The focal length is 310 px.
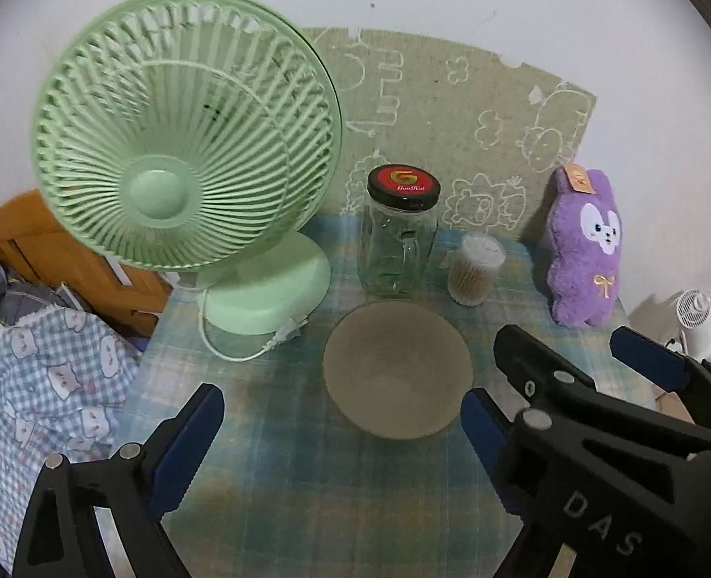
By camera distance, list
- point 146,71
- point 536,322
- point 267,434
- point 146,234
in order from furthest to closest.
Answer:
point 536,322 → point 267,434 → point 146,234 → point 146,71

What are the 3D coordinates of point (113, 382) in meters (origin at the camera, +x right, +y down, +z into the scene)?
(-0.527, 0.200, 0.493)

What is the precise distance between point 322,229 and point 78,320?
650 mm

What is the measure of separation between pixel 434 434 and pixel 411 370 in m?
0.069

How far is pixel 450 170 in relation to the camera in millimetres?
375

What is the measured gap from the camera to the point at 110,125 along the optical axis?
0.353 ft

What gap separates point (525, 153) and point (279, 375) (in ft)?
1.344

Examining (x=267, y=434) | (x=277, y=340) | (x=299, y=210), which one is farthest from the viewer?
(x=277, y=340)

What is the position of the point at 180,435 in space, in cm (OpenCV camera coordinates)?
(-5.2, 4.3, 7.3)

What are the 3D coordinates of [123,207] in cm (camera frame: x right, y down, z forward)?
(-13.5, -5.0, 13.8)

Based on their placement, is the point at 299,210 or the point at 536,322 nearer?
the point at 299,210

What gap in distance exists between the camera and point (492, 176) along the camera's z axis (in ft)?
1.225

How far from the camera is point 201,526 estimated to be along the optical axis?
184mm

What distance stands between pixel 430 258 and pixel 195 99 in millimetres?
353

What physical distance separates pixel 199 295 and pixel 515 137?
447mm

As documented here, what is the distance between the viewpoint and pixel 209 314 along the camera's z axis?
1.066 feet

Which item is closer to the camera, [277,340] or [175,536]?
[175,536]

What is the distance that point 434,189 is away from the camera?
0.278 m

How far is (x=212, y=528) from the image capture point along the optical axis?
18.5cm

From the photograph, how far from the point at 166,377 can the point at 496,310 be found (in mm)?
400

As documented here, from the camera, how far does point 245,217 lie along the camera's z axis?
6.93 inches

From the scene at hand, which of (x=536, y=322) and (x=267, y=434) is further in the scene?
(x=536, y=322)

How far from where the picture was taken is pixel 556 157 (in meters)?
0.332
